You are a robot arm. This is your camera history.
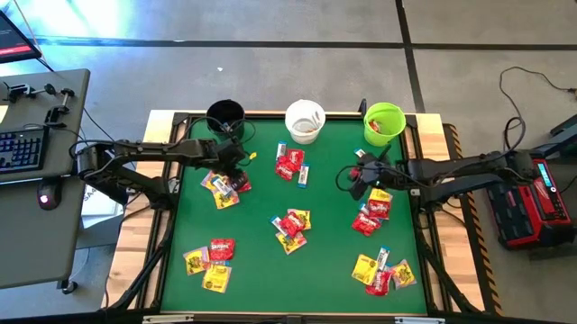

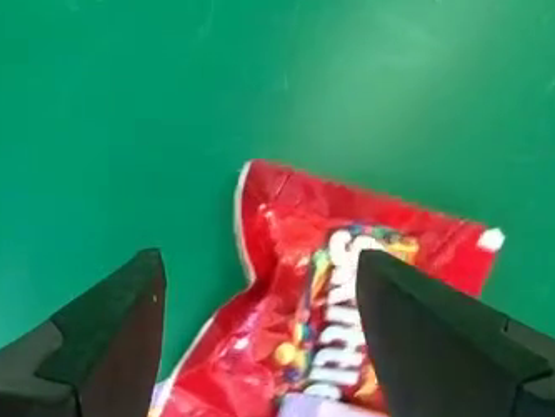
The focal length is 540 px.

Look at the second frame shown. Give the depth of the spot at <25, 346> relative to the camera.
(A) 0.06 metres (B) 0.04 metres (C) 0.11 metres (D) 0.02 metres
A
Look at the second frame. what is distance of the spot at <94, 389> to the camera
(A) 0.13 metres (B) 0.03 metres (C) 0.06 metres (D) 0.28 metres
C
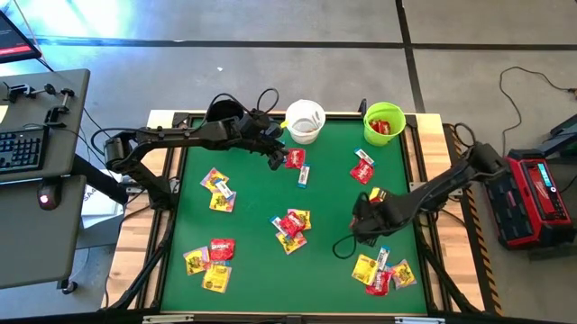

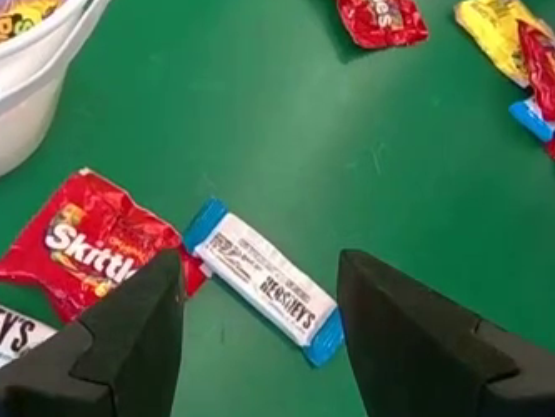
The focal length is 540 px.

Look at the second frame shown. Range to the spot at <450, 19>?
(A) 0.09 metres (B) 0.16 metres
B
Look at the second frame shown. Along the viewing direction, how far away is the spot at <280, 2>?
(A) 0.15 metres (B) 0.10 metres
A
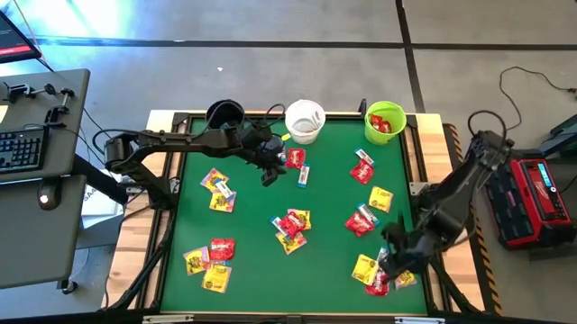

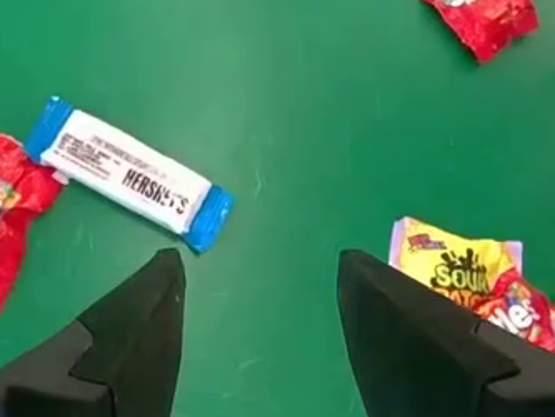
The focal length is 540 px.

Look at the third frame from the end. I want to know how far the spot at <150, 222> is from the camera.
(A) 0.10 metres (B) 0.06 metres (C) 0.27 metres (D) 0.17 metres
C
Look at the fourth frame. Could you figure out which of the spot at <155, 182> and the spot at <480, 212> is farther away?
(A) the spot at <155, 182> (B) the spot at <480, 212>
B
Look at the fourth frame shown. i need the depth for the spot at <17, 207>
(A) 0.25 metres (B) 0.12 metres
A
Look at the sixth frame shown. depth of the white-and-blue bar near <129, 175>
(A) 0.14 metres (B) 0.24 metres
B
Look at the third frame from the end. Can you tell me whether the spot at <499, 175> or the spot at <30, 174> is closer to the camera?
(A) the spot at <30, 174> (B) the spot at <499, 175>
A
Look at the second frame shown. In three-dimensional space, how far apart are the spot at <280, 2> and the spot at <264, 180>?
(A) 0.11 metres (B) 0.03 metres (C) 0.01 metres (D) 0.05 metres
D
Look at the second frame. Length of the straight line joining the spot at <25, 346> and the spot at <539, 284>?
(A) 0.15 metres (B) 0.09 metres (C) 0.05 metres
A
